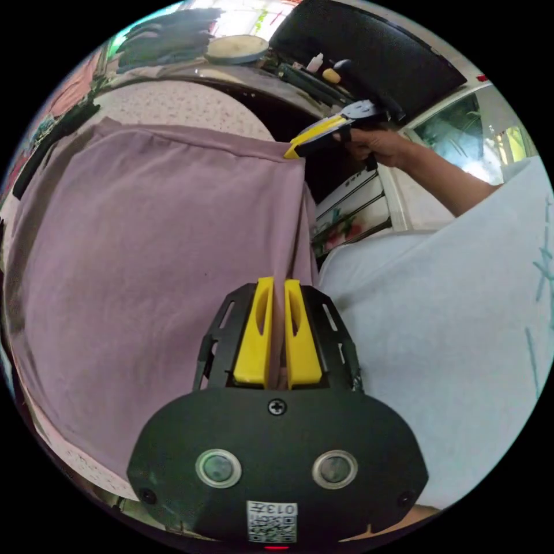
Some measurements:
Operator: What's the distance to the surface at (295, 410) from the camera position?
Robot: Along the camera's viewing axis, the surface at (295, 410) is 0.045 metres out.
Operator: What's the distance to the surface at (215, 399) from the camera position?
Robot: Along the camera's viewing axis, the surface at (215, 399) is 0.046 metres out.
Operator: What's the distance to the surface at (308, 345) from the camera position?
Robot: Along the camera's viewing axis, the surface at (308, 345) is 0.074 metres out.
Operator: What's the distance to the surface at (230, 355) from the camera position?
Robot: Along the camera's viewing axis, the surface at (230, 355) is 0.068 metres out.
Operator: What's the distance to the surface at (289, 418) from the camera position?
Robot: Along the camera's viewing axis, the surface at (289, 418) is 0.042 metres out.
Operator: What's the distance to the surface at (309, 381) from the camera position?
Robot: Along the camera's viewing axis, the surface at (309, 381) is 0.061 metres out.
